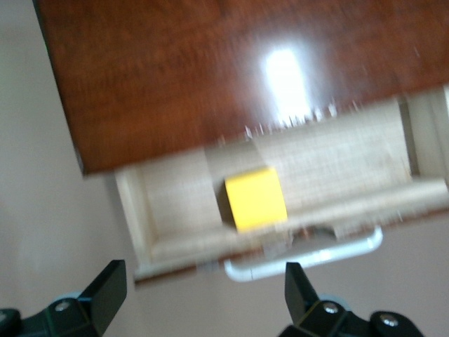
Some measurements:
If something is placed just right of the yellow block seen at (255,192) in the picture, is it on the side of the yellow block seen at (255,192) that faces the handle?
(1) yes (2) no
(1) yes

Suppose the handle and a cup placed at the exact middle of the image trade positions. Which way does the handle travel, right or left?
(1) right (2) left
(2) left

